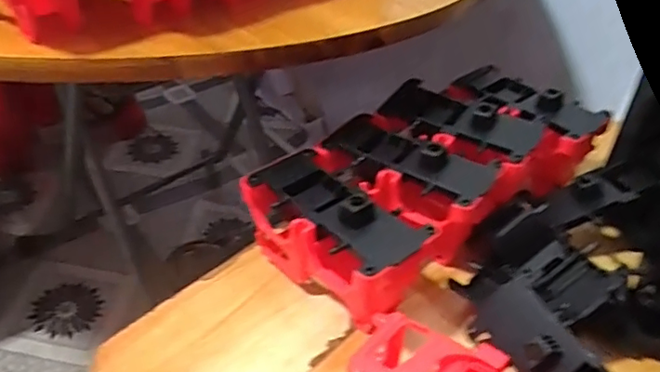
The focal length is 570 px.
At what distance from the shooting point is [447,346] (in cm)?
36.4

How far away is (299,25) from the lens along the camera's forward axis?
1.662 ft

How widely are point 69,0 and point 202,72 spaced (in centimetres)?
13.1

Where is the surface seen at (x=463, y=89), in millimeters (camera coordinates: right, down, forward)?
(146, -105, 627)

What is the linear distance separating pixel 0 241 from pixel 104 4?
98.9 centimetres

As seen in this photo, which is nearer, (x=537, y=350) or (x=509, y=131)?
(x=537, y=350)

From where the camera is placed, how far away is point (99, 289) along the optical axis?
44.35 inches

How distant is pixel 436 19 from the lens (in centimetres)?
54.9

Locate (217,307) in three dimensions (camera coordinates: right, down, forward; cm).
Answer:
(-9.4, 10.1, 47.6)

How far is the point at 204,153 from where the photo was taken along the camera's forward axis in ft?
5.09

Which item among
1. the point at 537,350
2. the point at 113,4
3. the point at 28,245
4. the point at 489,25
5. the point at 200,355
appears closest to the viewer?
the point at 537,350

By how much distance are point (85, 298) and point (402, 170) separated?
0.86 m

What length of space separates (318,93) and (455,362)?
4.005ft

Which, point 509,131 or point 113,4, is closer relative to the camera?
point 113,4

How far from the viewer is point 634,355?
0.45 meters

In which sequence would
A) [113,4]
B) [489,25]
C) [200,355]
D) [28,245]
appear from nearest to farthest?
[200,355] < [113,4] < [489,25] < [28,245]

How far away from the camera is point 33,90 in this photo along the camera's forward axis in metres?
1.32

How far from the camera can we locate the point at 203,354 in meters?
0.44

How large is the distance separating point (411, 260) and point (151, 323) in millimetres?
215

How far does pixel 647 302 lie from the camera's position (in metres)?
0.46

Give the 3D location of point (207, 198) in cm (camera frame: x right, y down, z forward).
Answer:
(-29.7, 3.0, 139.3)

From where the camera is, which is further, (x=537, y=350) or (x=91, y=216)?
(x=91, y=216)

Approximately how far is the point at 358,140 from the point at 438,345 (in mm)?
226
